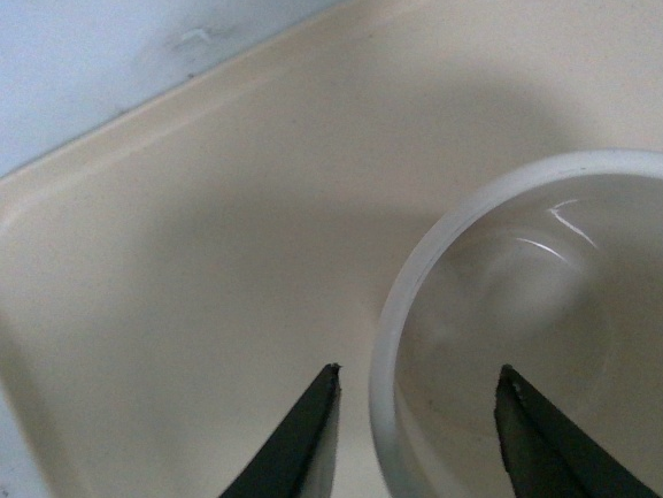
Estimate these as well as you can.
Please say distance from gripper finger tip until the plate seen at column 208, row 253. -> 106 mm
